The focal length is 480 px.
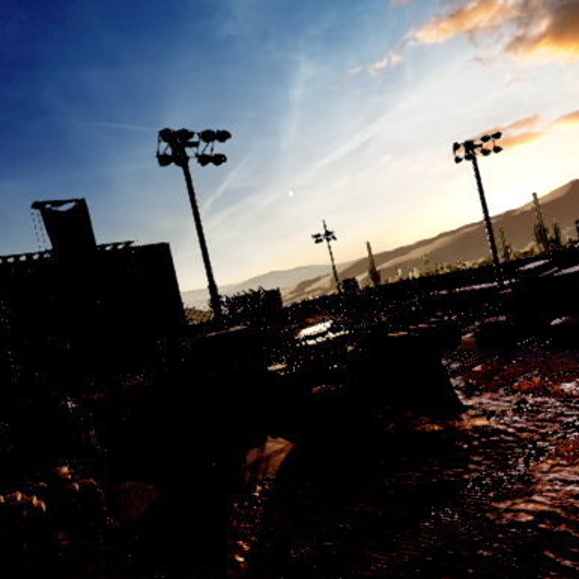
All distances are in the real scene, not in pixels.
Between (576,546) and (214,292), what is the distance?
12.3 metres

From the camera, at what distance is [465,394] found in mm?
18087

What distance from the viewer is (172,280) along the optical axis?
45.0m

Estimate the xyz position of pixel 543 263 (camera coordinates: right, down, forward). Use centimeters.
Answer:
(1266, -129, 2655)

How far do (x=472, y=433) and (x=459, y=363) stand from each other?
9.08m

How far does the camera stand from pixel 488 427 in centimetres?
1367

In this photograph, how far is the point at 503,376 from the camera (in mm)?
19299

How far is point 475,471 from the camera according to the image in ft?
38.2

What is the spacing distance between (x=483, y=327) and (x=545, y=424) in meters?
11.5

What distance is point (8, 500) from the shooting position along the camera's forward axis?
36.9ft

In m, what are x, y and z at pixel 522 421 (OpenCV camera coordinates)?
(6.25, 3.64, 14.12)

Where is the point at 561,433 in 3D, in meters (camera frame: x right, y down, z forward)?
(6.62, 3.59, 12.91)

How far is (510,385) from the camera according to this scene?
18247mm

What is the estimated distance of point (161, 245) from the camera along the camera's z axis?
147 ft

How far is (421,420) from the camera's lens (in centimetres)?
1578
